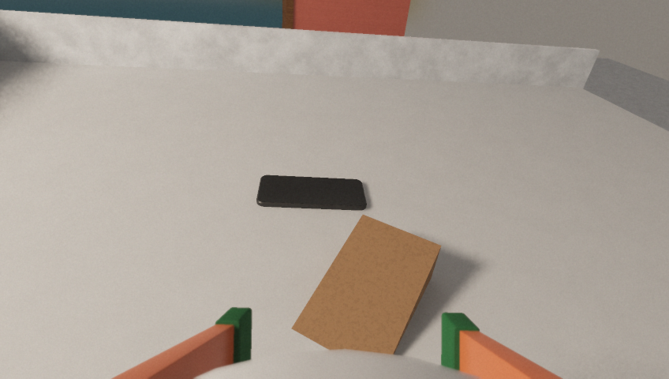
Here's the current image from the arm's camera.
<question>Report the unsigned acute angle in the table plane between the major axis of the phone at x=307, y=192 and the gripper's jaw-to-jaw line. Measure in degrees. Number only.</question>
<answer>5</answer>
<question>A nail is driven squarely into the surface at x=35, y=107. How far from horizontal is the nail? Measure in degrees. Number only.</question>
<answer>90</answer>
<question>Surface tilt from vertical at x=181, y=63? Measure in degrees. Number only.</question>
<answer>0</answer>
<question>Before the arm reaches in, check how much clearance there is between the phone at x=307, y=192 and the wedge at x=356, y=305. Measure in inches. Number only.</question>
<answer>3</answer>
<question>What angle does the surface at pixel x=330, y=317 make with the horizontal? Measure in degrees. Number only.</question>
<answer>19</answer>
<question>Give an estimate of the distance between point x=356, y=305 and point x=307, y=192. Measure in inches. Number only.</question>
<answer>9</answer>
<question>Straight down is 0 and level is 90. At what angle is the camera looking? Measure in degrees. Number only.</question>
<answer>57</answer>
